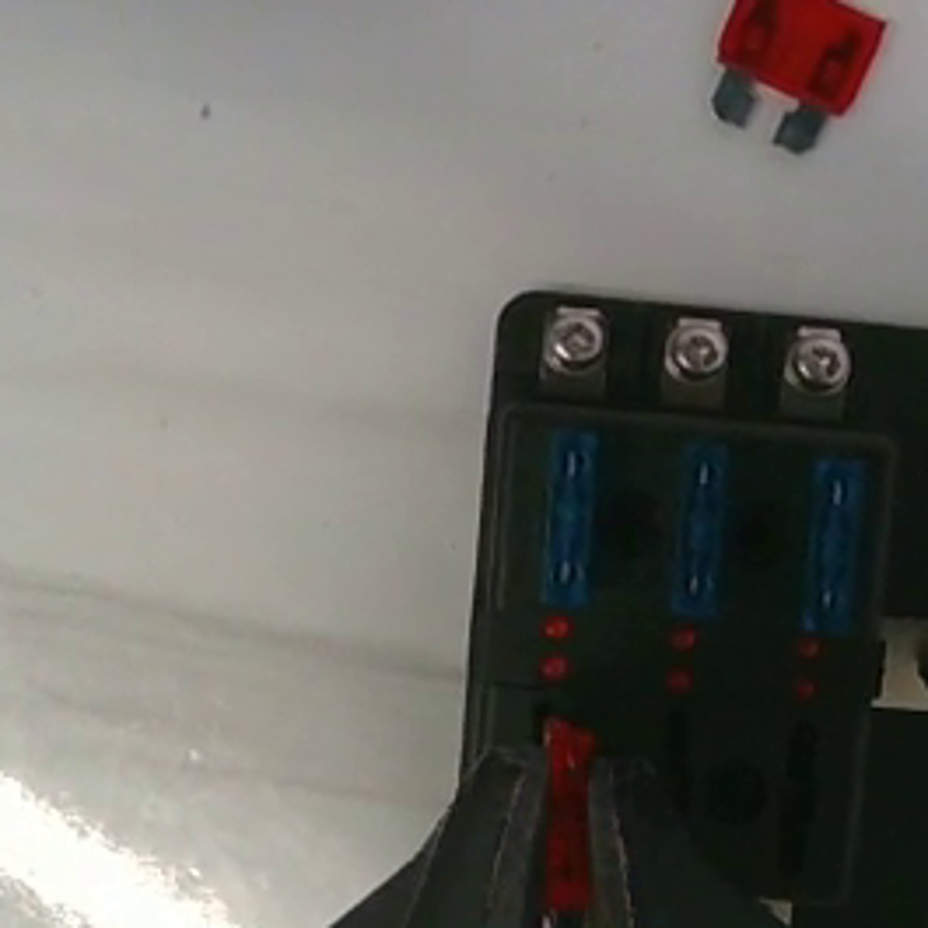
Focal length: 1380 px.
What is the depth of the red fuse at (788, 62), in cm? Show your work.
Actual size ≈ 1.9 cm
Opposite edges: (721, 31), (858, 94)
Size in pixels = √((858 − 721)² + (94 − 31)²) = 151 px
Depth = focal length × actual size ÷ size in pixels = 1380 × 1.9 ÷ 151 = 17.4 cm
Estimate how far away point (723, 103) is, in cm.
17.3
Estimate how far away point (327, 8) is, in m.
0.171
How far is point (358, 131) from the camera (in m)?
0.172
